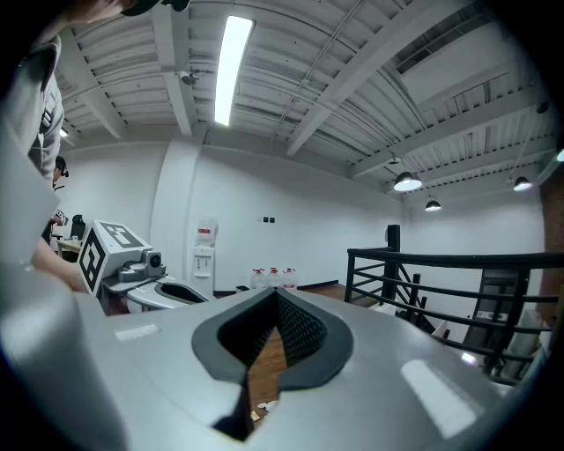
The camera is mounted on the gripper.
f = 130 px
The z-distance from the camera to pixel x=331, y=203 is 2.9 meters.
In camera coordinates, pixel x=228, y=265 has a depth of 2.1 meters.
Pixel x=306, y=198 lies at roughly 2.7 meters from the camera.
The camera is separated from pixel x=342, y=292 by 2.3 meters.
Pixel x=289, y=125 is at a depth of 2.0 meters.
